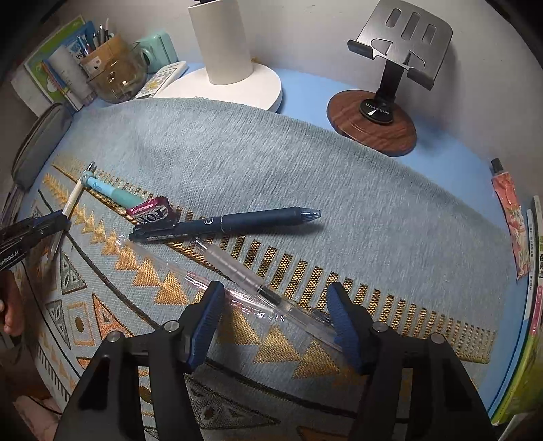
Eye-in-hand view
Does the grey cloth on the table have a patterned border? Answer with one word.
Yes
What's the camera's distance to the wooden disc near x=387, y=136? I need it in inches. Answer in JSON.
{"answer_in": 5.9}
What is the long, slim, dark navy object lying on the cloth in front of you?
It is a pen.
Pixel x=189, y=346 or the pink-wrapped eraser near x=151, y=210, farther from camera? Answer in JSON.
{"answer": "pink-wrapped eraser near x=151, y=210"}
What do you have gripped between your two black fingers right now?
Nothing, the fingers are open
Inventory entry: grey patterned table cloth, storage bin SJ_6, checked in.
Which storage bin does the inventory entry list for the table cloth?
Bin SJ_6
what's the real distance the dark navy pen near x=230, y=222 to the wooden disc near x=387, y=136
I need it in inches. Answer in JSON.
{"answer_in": 5.8}
